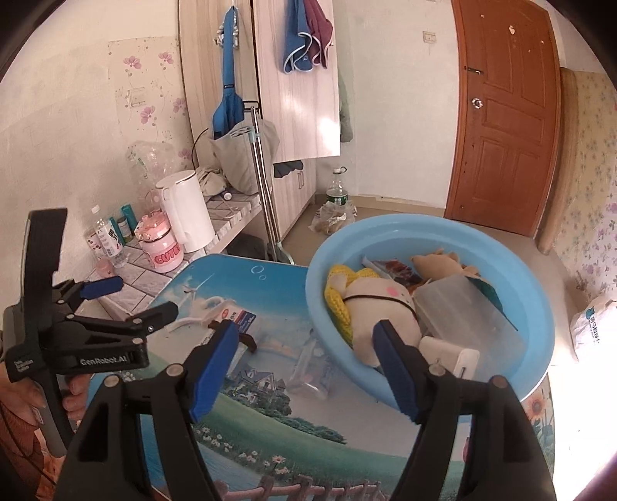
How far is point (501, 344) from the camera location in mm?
131

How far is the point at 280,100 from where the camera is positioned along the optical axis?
0.817 meters

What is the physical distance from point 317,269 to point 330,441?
0.159 meters

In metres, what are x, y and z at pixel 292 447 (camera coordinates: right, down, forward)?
(-0.012, 0.165, 0.160)

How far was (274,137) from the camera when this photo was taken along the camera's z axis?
0.860 metres

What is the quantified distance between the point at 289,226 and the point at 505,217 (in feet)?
5.278

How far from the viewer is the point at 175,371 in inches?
2.71

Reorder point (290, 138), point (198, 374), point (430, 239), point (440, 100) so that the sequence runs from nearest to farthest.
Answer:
point (198, 374) < point (430, 239) < point (290, 138) < point (440, 100)

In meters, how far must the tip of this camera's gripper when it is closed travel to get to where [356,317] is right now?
0.050

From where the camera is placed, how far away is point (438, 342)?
0.474ft

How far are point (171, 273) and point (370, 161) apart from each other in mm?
1406

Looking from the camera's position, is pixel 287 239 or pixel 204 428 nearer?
pixel 204 428

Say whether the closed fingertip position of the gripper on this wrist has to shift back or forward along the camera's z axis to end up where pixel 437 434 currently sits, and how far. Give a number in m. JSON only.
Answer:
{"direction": "back", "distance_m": 0.085}

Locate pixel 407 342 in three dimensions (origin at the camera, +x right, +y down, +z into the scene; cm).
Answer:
(7.2, 5.9, 15.1)

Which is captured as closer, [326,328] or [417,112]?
[326,328]

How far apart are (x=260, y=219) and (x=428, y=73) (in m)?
1.371

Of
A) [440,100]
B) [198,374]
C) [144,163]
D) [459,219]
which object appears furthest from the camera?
[459,219]

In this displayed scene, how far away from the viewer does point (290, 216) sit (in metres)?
1.319

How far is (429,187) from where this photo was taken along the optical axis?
1.436 m

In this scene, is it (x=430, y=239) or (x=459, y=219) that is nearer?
(x=430, y=239)

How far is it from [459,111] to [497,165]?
0.452 metres

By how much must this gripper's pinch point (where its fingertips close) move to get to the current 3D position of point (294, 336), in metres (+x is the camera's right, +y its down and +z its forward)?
(-0.014, 0.051, 0.135)

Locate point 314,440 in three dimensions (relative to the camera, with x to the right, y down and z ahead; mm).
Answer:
(8, 160, 165)

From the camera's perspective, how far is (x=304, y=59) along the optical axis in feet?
2.253

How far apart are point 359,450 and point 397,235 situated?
0.809ft

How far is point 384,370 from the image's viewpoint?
3.64 inches

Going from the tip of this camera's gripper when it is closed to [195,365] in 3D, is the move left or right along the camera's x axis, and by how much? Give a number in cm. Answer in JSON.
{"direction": "left", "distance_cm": 4.2}
